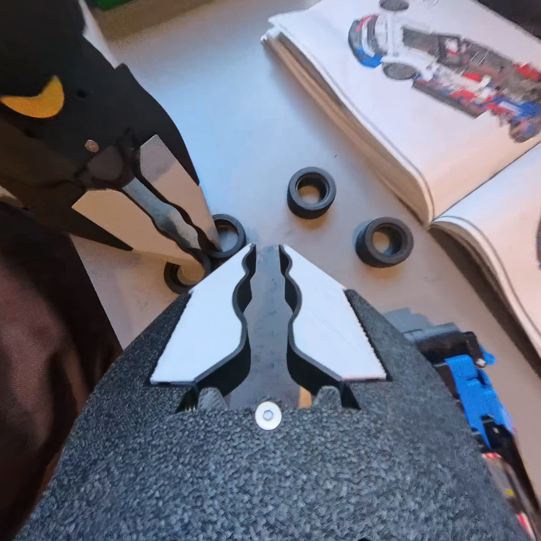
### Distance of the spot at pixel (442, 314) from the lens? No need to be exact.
~21 centimeters

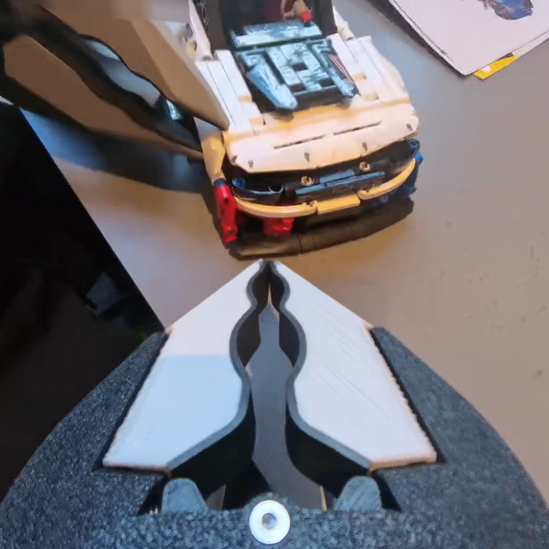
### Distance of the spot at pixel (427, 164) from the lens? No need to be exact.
~24 centimeters

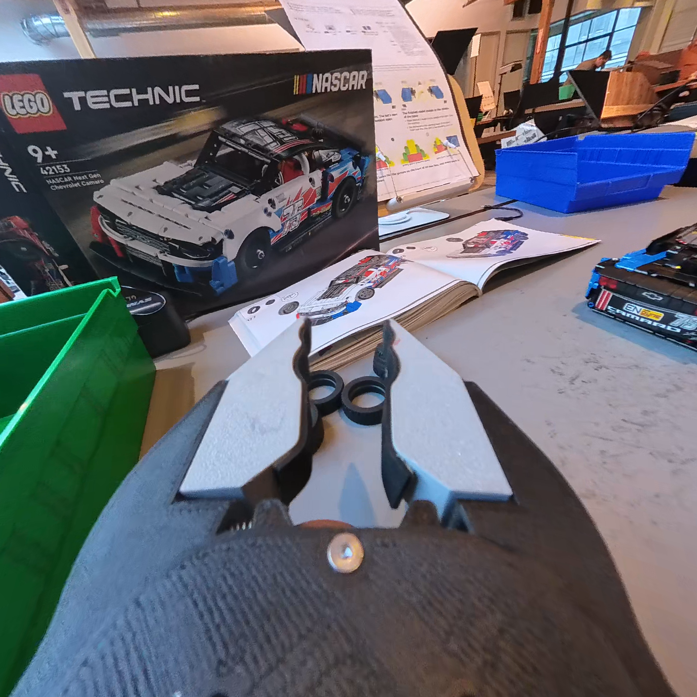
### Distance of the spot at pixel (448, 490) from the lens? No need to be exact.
~6 centimeters

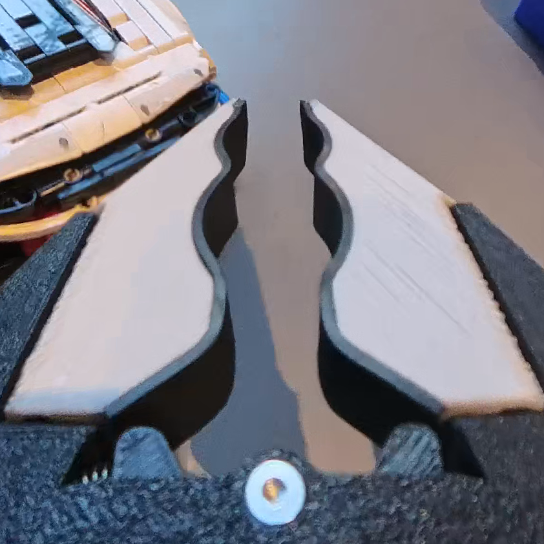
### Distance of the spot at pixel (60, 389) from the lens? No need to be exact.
~7 centimeters

